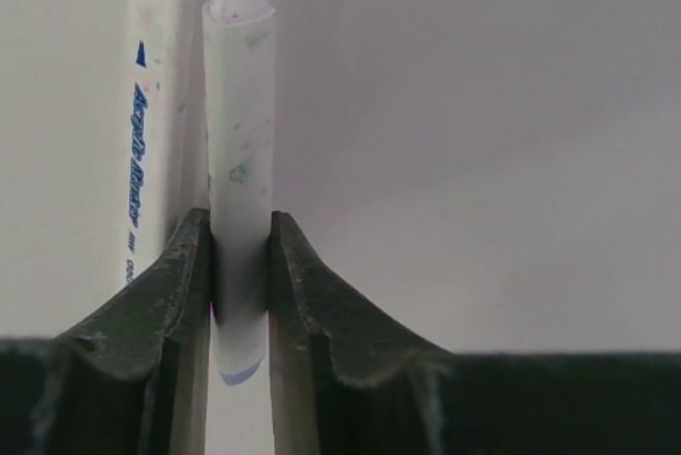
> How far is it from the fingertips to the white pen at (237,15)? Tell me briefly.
Straight-line range from the fingertips to the white pen at (237,15): 6.1 centimetres.
